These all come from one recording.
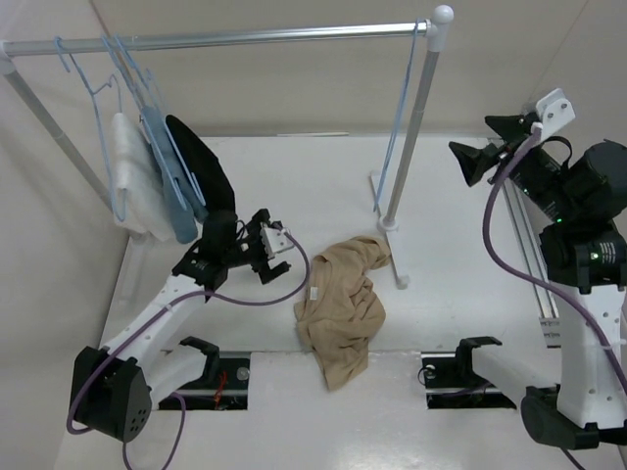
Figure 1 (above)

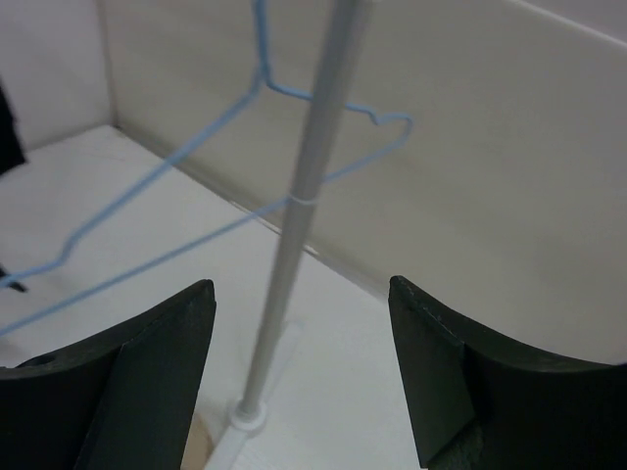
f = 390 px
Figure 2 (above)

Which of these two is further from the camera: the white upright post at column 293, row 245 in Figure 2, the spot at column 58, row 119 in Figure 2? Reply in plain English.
Out of the white upright post at column 293, row 245 in Figure 2 and the spot at column 58, row 119 in Figure 2, the one further from the camera is the spot at column 58, row 119 in Figure 2.
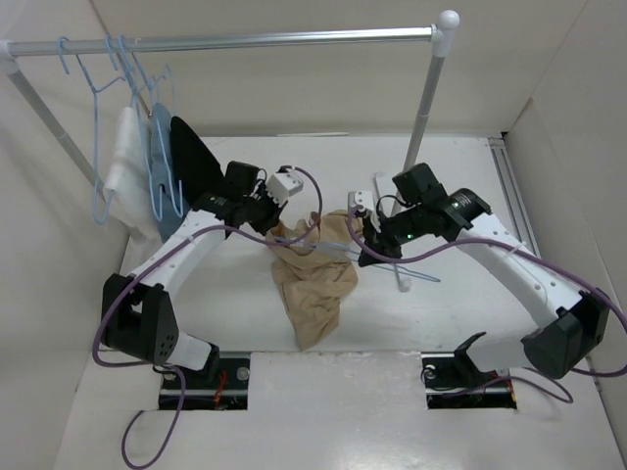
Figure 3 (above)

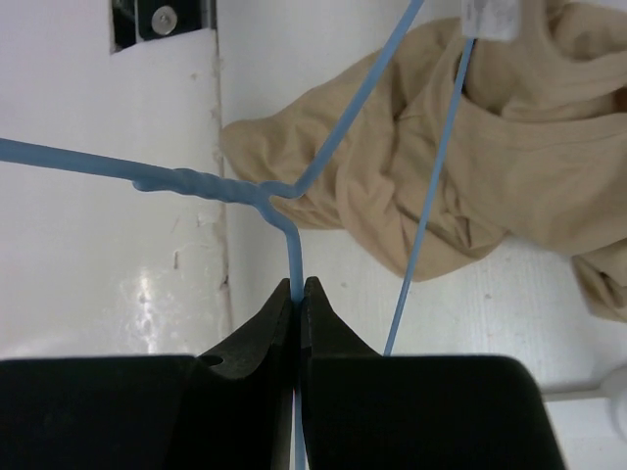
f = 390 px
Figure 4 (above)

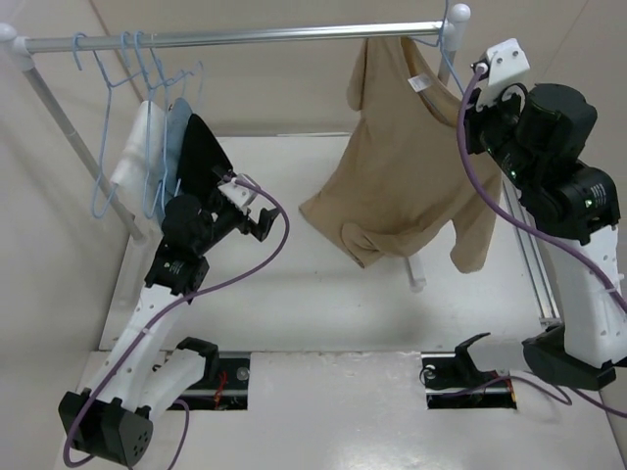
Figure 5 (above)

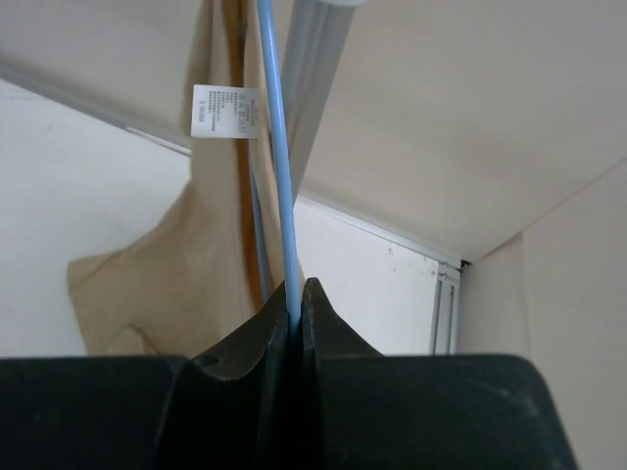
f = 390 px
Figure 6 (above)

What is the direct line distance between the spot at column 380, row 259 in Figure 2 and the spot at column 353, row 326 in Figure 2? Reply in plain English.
The vector from the spot at column 380, row 259 in Figure 2 to the spot at column 353, row 326 in Figure 2 has a length of 6 inches.
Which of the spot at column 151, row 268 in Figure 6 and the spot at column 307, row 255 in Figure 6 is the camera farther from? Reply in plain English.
Given the spot at column 151, row 268 in Figure 6 and the spot at column 307, row 255 in Figure 6, the farther one from the lens is the spot at column 307, row 255 in Figure 6.
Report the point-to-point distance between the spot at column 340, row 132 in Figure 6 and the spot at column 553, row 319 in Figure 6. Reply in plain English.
As the crow flies, the spot at column 340, row 132 in Figure 6 to the spot at column 553, row 319 in Figure 6 is 17 inches.
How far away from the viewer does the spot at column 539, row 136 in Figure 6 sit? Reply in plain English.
The camera sees the spot at column 539, row 136 in Figure 6 at a depth of 22 inches.
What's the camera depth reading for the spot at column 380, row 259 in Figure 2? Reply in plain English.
From the lens, the spot at column 380, row 259 in Figure 2 is about 31 inches away.
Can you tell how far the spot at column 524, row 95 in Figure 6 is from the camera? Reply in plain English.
The estimated depth of the spot at column 524, row 95 in Figure 6 from the camera is 20 inches.
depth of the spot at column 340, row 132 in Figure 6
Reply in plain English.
The distance between the lens and the spot at column 340, row 132 in Figure 6 is 26 inches.
